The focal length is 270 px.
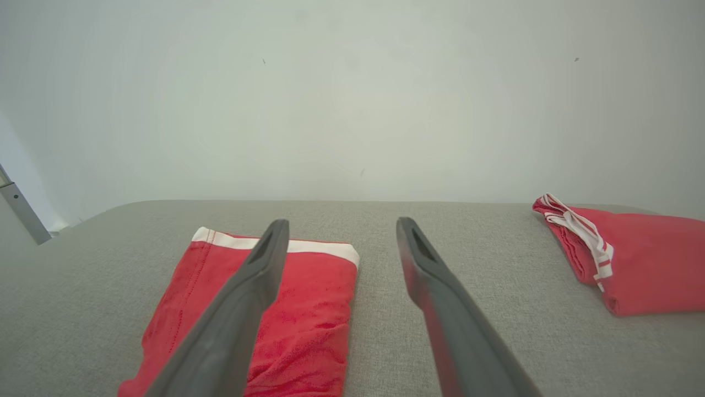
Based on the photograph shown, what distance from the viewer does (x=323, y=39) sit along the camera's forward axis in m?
0.514

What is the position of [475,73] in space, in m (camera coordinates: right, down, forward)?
(0.226, -0.267, 0.485)

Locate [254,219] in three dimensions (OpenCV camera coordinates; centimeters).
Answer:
(-16.0, 0.0, 43.8)

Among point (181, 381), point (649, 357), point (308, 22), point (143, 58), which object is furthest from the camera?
point (143, 58)

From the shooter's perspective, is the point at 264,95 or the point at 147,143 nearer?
the point at 264,95

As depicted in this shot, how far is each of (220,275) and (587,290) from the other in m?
0.347

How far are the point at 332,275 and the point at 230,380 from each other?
0.613 ft

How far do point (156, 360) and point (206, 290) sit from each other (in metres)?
0.059

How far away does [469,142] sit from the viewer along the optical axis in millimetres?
541

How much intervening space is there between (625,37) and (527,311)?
1.691 ft

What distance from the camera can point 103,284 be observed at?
0.322 meters

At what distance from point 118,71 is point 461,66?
796 mm

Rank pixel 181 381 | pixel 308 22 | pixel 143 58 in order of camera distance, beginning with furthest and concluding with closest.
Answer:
pixel 143 58 > pixel 308 22 > pixel 181 381

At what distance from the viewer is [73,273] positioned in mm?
353

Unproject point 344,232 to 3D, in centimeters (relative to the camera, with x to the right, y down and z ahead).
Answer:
(-1.1, 1.8, 37.4)

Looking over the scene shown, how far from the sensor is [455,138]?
21.37 inches

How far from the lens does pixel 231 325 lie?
0.067m

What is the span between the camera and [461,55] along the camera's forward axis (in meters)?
0.478

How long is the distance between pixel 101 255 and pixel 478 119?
67.6cm

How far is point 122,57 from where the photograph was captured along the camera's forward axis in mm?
618

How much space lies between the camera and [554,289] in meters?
0.256

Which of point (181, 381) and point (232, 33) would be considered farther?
point (232, 33)

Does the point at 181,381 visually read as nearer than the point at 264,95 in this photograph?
Yes
